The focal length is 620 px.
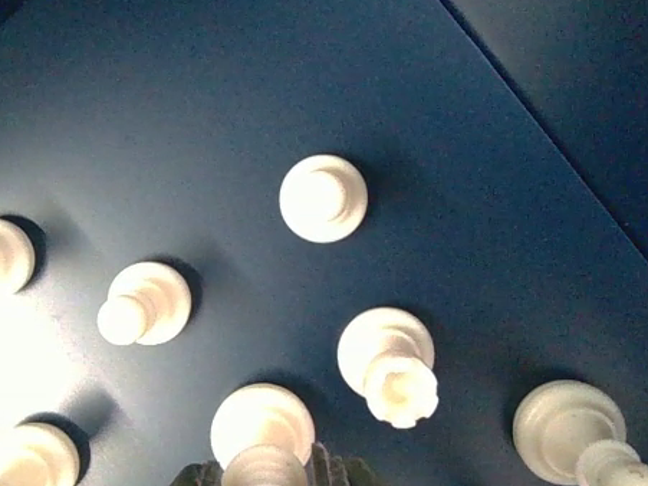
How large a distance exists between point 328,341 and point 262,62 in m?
0.054

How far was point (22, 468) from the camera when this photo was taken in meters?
0.109

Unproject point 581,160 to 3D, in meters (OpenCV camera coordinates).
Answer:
(0.046, -0.015, 0.116)

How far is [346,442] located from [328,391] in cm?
1.1

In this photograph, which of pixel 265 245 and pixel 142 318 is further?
pixel 265 245

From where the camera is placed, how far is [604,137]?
100 millimetres

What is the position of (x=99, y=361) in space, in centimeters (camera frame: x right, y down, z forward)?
(-4.5, 2.4, 12.0)

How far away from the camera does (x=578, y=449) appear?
4.27 inches

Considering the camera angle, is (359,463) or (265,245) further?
(265,245)

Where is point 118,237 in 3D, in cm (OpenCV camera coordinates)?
(-4.0, -0.1, 11.8)

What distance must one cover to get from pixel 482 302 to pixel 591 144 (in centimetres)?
3.4

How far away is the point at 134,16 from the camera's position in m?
0.115

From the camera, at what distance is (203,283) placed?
119 millimetres

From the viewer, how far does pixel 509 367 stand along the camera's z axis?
0.122m

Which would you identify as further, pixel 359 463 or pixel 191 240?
pixel 191 240

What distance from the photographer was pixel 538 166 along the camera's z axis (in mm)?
119

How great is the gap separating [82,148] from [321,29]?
51 millimetres

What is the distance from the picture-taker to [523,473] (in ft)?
0.404

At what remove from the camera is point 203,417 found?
0.396 ft
